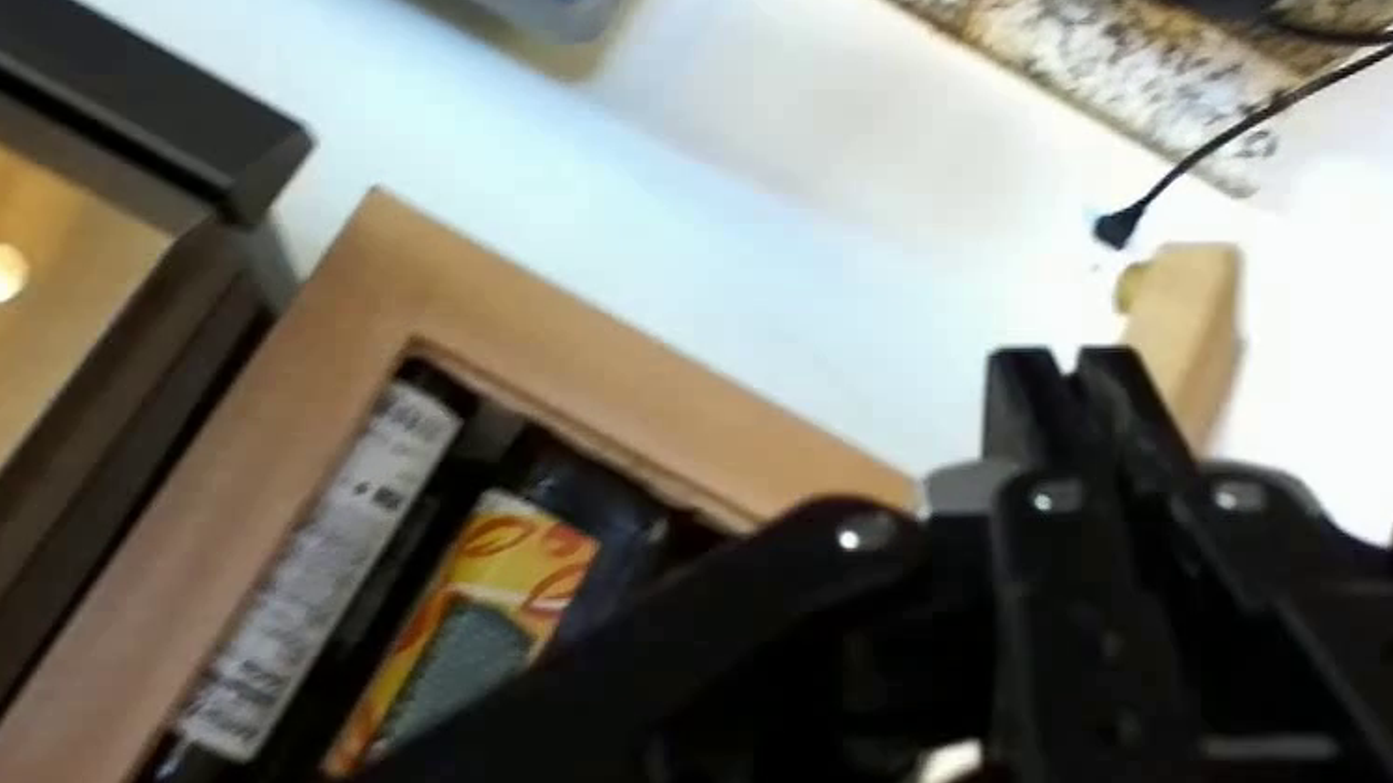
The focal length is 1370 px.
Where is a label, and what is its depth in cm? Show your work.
Location: (254, 675)
Edge pixels: (207, 748), (428, 396)
Span in the image = sqrt((428 - 207)**2 + (748 - 396)**2) = 416 px
Real span ~ 14.5 cm
Depth = focal length * real span / span in the image = 1370 * 14.5 / 416 = 47.8 cm
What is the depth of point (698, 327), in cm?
84.4
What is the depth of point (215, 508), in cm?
46.5
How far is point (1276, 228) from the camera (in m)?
0.96
